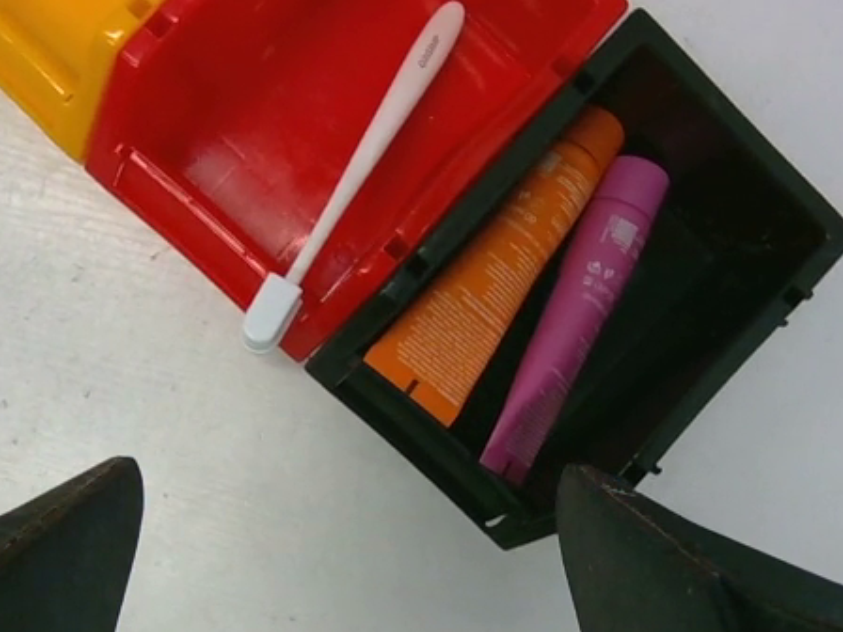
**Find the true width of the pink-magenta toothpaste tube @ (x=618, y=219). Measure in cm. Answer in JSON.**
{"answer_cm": 2.4}

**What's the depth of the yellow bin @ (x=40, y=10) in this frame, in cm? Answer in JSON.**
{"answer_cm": 32.0}

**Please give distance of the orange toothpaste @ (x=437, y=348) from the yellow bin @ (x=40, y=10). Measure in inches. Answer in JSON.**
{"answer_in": 9.0}

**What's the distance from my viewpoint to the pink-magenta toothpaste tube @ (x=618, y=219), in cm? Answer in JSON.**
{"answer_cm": 31.3}

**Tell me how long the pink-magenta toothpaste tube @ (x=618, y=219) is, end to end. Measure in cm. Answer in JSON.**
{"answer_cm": 14.8}

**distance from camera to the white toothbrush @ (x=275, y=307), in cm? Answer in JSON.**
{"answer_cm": 27.3}

